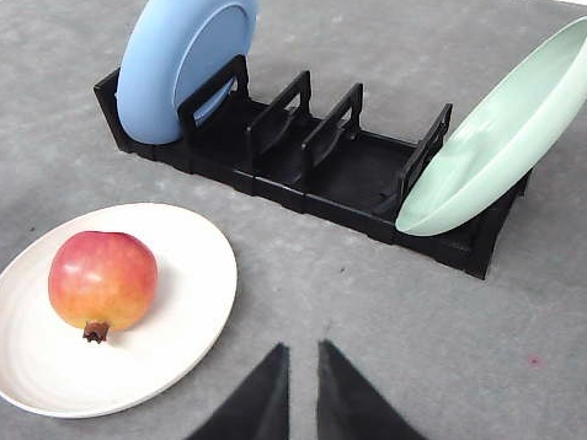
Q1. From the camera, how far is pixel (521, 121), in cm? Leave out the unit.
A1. 44.5

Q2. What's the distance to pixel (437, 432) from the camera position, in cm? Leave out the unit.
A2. 36.4

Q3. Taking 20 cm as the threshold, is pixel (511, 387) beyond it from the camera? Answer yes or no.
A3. Yes

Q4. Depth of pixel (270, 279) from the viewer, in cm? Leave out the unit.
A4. 46.6

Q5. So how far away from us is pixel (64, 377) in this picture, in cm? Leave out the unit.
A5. 41.2

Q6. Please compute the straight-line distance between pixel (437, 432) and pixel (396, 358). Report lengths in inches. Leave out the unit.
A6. 2.3

